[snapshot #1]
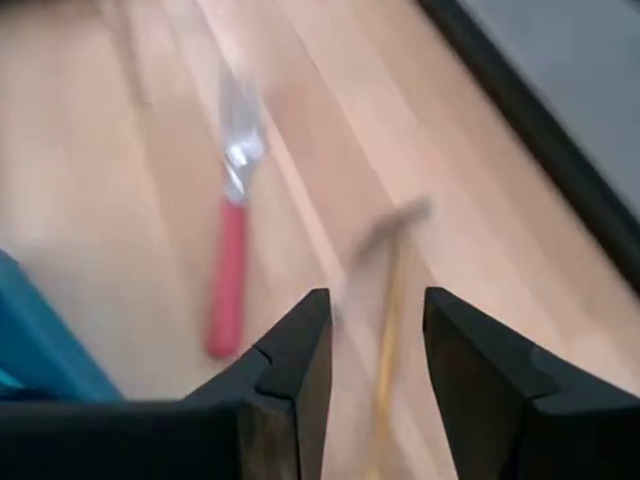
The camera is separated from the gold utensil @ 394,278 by 27.0 centimeters.
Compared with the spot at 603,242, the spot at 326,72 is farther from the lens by 7.6 centimeters.
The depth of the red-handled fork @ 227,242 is 28.1 centimeters.
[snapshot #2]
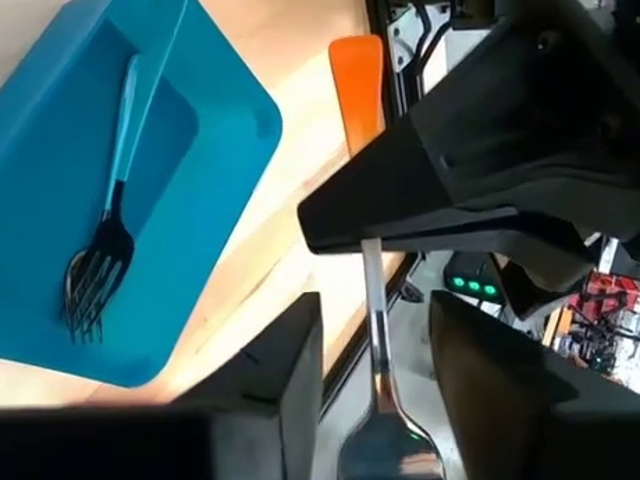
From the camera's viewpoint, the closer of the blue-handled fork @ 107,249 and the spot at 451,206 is the spot at 451,206.
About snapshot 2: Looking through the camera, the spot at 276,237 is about 41.6 centimeters away.
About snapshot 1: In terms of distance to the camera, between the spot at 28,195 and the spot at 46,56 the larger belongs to the spot at 46,56.
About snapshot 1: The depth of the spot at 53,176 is 32.2 centimeters.
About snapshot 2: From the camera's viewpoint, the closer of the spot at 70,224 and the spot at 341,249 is the spot at 341,249.
